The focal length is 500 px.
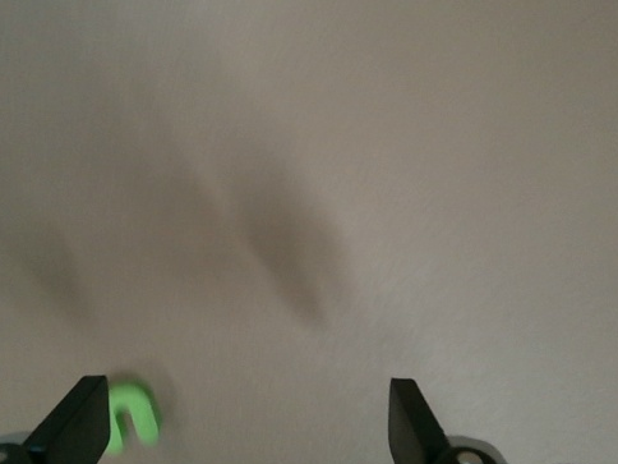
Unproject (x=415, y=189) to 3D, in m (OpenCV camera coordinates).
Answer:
(0.041, -0.017, 0.196)

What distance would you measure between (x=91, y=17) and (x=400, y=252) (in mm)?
145

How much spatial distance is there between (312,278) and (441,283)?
53 millimetres

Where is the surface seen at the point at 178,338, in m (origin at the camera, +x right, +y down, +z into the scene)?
(-0.051, 0.042, 0.192)

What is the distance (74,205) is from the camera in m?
0.179

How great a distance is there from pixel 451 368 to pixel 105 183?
0.516ft

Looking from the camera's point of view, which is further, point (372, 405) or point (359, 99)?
point (372, 405)

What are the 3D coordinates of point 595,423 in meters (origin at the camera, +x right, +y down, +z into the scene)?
(0.125, 0.084, 0.224)

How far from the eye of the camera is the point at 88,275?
7.23 inches

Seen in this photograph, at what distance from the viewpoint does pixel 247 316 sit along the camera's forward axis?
19.5 cm

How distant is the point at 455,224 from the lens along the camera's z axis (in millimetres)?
201

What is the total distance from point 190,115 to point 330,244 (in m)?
0.072

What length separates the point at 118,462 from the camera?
196 mm

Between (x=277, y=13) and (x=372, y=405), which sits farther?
(x=372, y=405)

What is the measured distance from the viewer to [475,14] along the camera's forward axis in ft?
0.620

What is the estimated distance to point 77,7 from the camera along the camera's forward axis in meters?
0.169

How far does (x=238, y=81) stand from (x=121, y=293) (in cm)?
9.2

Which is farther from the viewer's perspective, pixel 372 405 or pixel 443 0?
pixel 372 405

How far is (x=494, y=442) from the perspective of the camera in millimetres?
219

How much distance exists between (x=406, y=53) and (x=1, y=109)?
15.0 centimetres

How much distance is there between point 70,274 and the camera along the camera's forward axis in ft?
0.599
